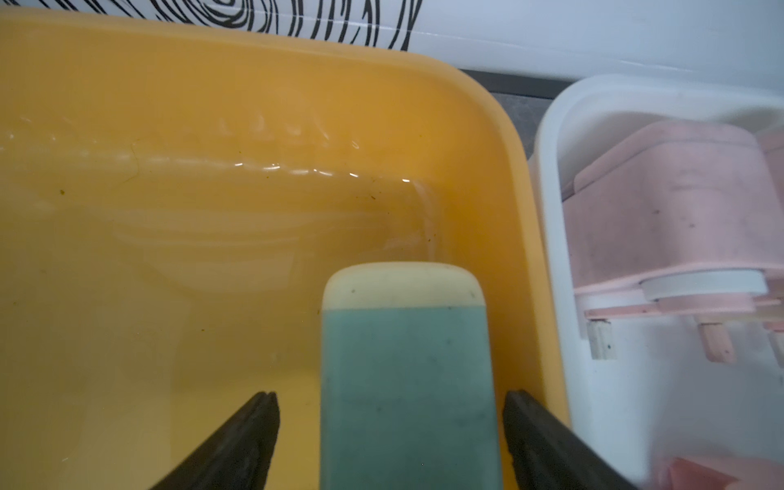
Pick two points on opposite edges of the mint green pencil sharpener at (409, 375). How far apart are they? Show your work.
True span ≈ 5.0 cm
Edge pixels: (321, 375), (493, 375)
Apparent span = 493 − 321 = 172 px
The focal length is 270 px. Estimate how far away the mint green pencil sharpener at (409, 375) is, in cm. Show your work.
Distance = focal length × true span / apparent span = 270 × 5.0 / 172 = 7.8 cm
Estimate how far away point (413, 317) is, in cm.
8.1
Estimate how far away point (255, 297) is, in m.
0.152
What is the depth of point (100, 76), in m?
0.124
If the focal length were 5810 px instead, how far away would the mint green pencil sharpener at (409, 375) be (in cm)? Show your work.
Distance = focal length × true span / apparent span = 5810 × 5.0 / 172 = 168.9 cm
